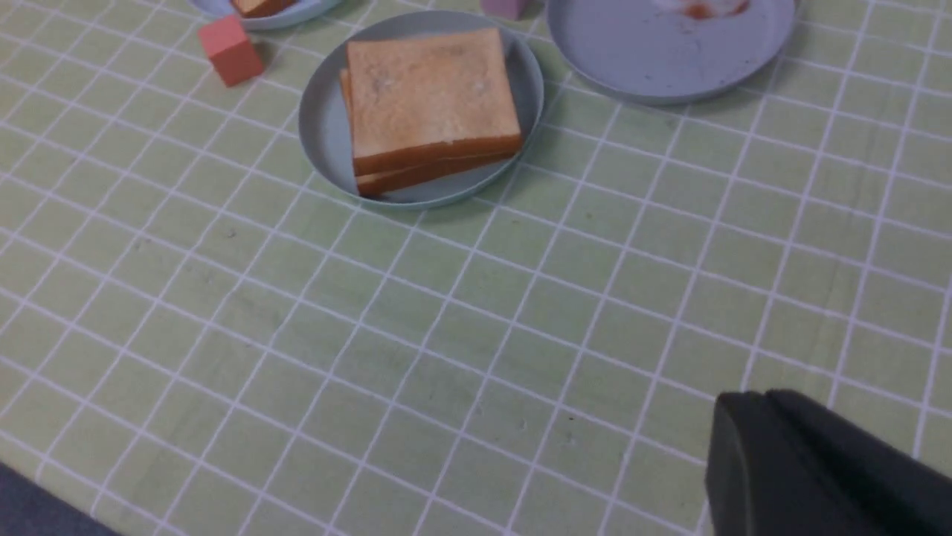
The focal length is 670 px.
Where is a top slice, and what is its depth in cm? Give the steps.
Position in the image: (431, 95)
Edges: (353, 108), (511, 93)
Apparent size = √((511 - 353)² + (108 - 93)²) = 159 px
Actual size ≈ 11.1 cm
Depth = focal length × actual size / apparent size = 670 × 11.1 / 159 = 46.8 cm
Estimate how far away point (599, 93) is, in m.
0.518
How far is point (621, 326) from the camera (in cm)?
43.0
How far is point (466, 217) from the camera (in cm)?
48.1
